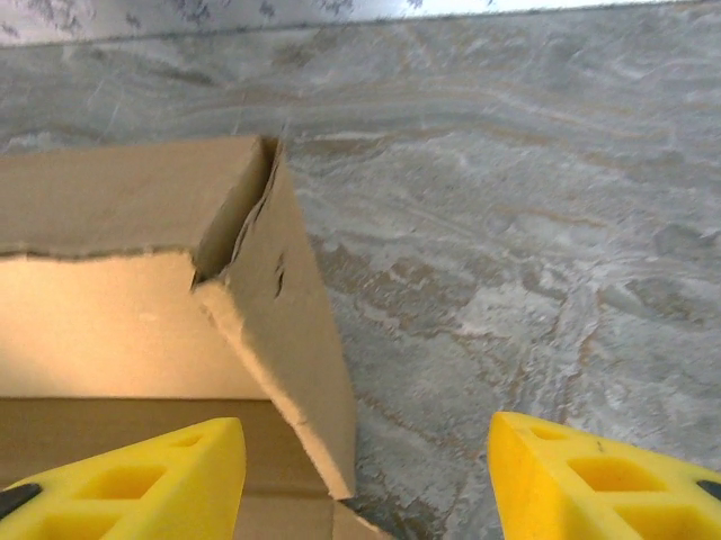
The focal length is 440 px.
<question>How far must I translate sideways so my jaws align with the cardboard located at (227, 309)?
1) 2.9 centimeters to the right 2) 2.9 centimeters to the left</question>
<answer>2</answer>
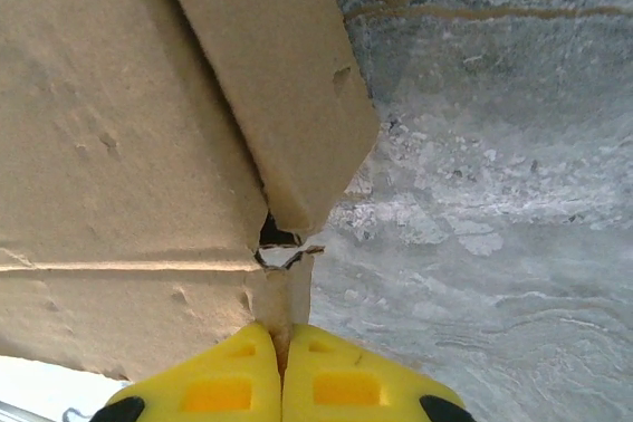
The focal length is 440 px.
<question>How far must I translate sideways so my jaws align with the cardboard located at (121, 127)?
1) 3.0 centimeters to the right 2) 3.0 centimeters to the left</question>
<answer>2</answer>
